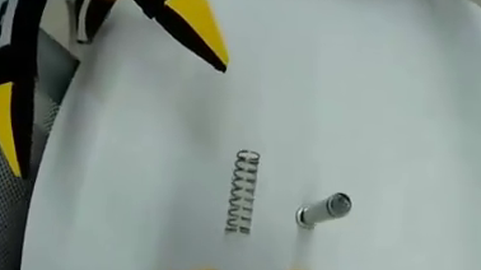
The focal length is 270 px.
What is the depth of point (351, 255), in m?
0.161
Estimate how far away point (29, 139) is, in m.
0.110
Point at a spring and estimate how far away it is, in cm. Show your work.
Location: (246, 168)
Edges: (237, 231), (248, 150)
Apparent span = sqrt((248 - 237)**2 + (231 - 150)**2) = 82 px
Physical span ~ 5.4 cm
Depth = focal length * physical span / apparent span = 270 * 5.4 / 82 = 17.8 cm
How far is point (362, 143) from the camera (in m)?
0.187
